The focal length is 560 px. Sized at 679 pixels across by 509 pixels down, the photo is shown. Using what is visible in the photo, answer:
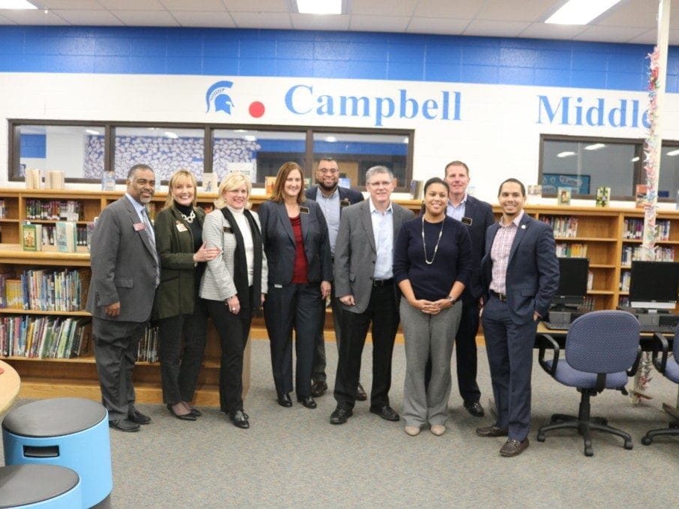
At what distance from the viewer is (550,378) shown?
5.27 metres

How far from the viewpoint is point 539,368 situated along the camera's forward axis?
565 centimetres

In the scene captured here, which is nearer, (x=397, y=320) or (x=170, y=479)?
(x=170, y=479)

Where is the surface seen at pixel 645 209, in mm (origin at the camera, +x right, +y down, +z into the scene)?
(2587, -384, 4727)

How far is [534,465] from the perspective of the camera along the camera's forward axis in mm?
3337

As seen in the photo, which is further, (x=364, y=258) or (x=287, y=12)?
(x=287, y=12)

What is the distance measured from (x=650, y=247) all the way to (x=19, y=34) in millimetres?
7737

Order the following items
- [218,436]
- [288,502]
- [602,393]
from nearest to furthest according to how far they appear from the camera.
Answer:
[288,502] < [218,436] < [602,393]

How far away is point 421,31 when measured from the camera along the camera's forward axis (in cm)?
705

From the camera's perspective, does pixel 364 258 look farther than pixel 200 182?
No

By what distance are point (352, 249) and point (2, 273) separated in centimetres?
261

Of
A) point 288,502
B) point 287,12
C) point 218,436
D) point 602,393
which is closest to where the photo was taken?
point 288,502

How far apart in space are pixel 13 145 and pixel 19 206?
94cm

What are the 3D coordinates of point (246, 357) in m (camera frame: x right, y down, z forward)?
(-0.74, 0.82, 4.43)

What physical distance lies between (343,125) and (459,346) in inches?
153

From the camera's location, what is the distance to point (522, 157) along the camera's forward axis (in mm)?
7229

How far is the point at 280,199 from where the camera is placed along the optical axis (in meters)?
4.00

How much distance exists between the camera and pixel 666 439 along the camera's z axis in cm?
385

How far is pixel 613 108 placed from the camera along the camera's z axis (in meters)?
7.22

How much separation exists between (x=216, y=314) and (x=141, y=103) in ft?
14.8

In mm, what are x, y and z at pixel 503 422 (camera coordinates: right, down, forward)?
(1101, 1127, 3755)

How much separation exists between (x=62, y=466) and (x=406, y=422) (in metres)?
2.39

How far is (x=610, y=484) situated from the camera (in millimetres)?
3132
